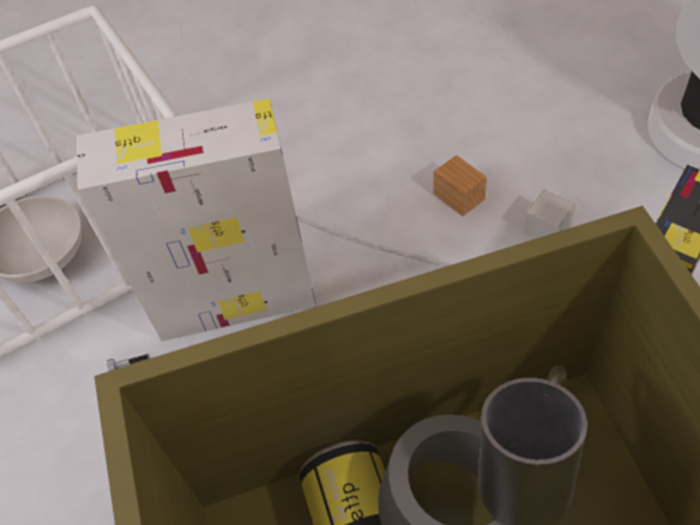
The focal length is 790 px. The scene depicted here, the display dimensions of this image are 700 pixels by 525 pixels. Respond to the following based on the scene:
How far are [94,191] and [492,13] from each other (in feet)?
2.064

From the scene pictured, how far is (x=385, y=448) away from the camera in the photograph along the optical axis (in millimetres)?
680

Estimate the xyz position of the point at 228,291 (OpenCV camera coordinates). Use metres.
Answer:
(-0.110, 0.027, 0.727)

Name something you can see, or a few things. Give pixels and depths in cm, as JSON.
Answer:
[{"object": "box", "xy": [199, 217], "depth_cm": 64.1}, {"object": "block", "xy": [459, 185], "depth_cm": 80.5}]

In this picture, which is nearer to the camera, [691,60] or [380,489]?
[380,489]

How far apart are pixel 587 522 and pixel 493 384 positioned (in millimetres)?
134

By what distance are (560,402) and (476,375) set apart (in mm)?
119

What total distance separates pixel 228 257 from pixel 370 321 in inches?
8.24

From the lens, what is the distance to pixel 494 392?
0.518 metres

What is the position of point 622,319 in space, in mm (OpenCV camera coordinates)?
(210, 44, 593)

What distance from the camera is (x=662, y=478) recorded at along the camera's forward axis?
606 mm

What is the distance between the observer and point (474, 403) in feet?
2.217

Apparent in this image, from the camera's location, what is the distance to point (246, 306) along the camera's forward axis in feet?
2.464

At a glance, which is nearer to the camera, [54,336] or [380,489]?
[380,489]

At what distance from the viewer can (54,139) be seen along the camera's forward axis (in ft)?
3.100

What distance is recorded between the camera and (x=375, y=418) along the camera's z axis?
638mm

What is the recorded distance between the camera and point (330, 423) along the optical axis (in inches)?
24.36
